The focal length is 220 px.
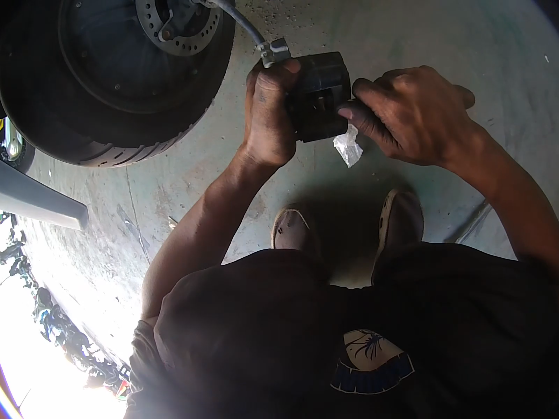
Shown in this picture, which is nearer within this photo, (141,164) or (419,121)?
(419,121)

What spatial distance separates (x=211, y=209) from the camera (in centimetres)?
19.8

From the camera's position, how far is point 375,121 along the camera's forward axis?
154 millimetres

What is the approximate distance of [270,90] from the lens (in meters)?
0.123

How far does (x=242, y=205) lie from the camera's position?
22.1cm

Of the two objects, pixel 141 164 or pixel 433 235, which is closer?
pixel 433 235

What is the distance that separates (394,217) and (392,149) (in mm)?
280

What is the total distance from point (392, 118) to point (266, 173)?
0.124 m

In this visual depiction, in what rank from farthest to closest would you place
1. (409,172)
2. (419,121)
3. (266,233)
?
(266,233) > (409,172) > (419,121)

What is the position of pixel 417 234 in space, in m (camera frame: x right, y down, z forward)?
(0.290, 0.050, 0.387)

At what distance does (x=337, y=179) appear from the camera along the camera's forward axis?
17.47 inches

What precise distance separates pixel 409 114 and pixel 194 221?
211 millimetres

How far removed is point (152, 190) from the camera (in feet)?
1.848

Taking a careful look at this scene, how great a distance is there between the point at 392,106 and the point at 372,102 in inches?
0.80

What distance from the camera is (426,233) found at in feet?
1.378

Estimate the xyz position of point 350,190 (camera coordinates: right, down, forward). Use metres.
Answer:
(0.150, -0.041, 0.444)

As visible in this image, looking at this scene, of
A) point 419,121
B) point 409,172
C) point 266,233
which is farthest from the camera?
point 266,233

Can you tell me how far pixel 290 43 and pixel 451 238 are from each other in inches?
22.72

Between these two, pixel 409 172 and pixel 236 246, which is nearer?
pixel 409 172

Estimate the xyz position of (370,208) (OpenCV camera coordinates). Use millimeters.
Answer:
(197, -3, 440)

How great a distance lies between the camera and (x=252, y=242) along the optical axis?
54.4cm

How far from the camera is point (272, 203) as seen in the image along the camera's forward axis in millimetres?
496

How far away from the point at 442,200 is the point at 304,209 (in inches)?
12.86
